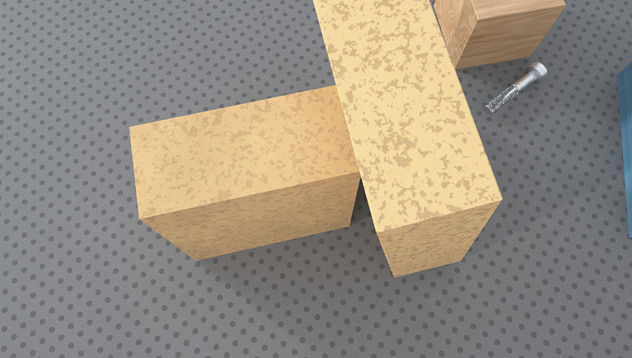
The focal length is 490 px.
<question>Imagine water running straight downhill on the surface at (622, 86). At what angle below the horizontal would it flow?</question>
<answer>90 deg</answer>
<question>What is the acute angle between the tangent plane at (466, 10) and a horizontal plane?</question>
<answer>90 deg</answer>
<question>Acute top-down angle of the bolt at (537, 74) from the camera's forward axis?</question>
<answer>54 deg</answer>
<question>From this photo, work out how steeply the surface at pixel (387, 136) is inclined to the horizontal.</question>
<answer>11 deg</answer>
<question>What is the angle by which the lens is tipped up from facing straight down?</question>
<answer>19 deg</answer>
